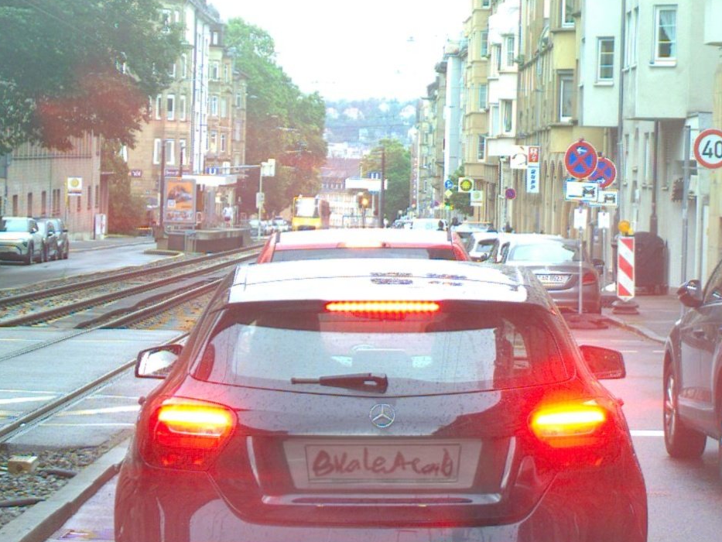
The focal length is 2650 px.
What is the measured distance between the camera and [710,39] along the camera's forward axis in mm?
57446

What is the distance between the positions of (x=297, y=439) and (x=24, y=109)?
72.2 metres

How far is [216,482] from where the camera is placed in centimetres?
845

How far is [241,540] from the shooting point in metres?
8.41

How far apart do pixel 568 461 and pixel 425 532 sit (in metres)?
0.51

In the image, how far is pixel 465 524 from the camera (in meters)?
8.39

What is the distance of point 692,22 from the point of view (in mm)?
58014

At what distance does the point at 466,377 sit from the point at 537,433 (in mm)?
292

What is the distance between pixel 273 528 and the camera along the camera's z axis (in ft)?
27.7

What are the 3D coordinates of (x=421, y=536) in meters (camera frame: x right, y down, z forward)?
(0.19, 0.84, 8.41)

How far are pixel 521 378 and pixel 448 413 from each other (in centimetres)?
26

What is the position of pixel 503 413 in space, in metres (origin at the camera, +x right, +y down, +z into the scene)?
(0.45, 0.45, 8.41)

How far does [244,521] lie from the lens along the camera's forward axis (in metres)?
8.40

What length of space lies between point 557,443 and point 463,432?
31cm

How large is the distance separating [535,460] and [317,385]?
2.45 ft

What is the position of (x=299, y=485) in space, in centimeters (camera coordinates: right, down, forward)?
(-19, 67, 839)

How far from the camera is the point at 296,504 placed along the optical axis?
27.7 ft

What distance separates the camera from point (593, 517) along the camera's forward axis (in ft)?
27.6
